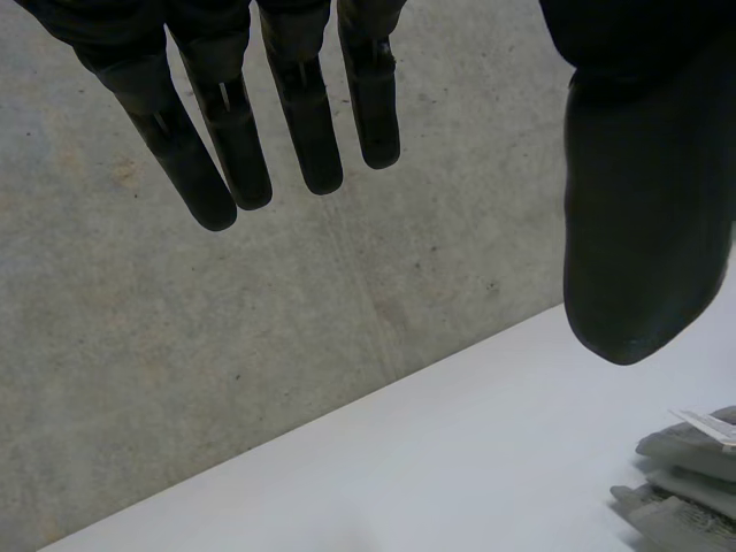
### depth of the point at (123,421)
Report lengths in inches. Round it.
I'd say 23 inches.

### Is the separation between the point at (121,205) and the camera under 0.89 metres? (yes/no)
yes

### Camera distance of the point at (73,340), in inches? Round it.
Looks like 22 inches.

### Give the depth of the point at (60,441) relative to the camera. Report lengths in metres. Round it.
The point at (60,441) sits about 0.56 metres away.

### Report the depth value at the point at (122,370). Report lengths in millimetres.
Somewhere near 586 millimetres.

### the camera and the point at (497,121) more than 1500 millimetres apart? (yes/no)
no

